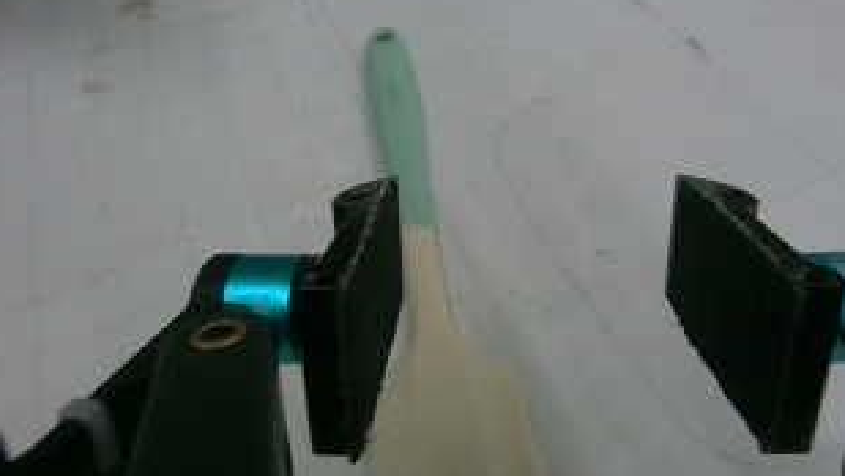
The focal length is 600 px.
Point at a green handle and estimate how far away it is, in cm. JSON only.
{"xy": [392, 88], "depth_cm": 23.5}
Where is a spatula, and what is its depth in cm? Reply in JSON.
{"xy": [452, 450], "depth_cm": 15.0}
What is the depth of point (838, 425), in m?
0.148
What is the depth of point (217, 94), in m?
0.241
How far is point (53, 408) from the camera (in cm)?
16.3
